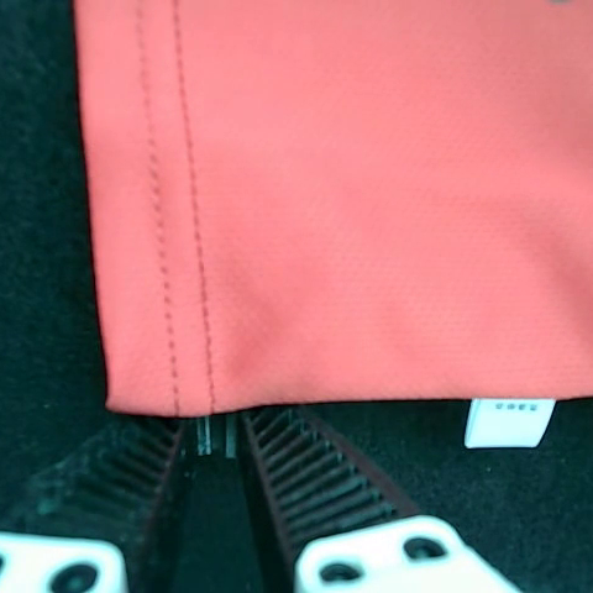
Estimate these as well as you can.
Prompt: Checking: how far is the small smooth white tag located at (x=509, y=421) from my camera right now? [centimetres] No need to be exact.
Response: around 12 centimeters

